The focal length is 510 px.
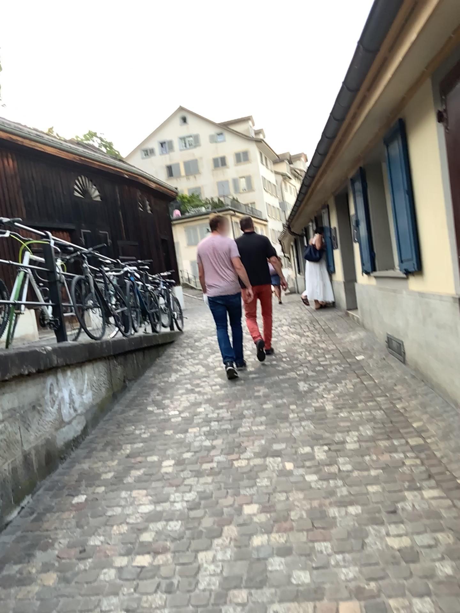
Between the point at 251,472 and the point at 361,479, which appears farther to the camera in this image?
the point at 251,472

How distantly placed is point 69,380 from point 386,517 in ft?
9.02

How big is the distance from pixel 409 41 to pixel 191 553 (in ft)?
10.1

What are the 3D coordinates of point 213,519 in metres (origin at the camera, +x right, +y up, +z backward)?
(-0.10, -1.18, -2.81)

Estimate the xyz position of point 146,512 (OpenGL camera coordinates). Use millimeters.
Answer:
(-496, -1216, -2988)

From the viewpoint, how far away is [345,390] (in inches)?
187

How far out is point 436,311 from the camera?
152 inches

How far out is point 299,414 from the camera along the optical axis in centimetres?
430

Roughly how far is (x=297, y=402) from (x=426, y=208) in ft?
6.53

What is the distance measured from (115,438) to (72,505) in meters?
1.11

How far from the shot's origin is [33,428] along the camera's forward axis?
3547mm

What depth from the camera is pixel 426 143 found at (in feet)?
12.0

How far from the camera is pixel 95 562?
8.37 ft

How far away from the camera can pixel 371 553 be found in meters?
2.34

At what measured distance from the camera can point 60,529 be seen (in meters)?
2.92

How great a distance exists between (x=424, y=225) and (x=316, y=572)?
2721 millimetres

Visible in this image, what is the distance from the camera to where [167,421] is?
4.57 meters

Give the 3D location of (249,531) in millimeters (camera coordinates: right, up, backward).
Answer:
(95, -1175, -2645)

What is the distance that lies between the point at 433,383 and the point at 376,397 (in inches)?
19.2
